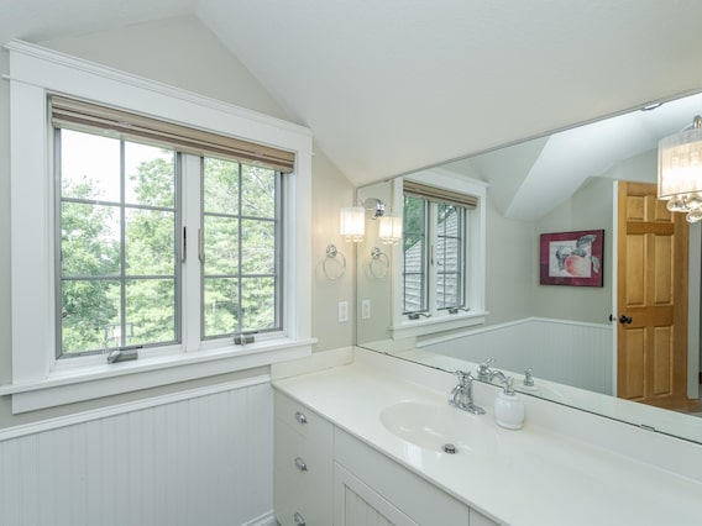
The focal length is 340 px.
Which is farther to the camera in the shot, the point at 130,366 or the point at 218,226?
the point at 218,226

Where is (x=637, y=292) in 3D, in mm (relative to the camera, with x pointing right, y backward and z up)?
(976, -1203, -100)

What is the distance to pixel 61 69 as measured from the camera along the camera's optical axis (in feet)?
3.90

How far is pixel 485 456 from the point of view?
1.10 m

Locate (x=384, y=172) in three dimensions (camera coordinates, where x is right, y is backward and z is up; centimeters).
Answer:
(19, -192, 51)

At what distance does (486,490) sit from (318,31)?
1.64 meters

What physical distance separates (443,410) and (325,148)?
1.48m

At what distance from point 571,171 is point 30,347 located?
6.78ft

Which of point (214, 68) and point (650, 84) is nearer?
point (650, 84)

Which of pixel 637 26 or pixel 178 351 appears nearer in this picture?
pixel 637 26

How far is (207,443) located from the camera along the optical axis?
1573mm

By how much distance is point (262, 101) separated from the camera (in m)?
1.74

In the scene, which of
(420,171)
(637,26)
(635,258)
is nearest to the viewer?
(637,26)

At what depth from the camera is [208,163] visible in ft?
5.35

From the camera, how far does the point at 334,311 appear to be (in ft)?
6.67

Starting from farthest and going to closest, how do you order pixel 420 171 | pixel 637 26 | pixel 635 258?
1. pixel 420 171
2. pixel 635 258
3. pixel 637 26

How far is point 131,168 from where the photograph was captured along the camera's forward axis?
1.43 metres

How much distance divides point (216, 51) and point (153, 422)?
1736 millimetres

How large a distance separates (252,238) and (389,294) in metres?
0.85

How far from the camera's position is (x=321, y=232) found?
1.96 meters

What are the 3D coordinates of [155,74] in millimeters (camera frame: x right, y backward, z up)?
(-842, -1413, 808)

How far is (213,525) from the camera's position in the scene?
1.59 m

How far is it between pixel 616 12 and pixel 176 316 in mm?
1871
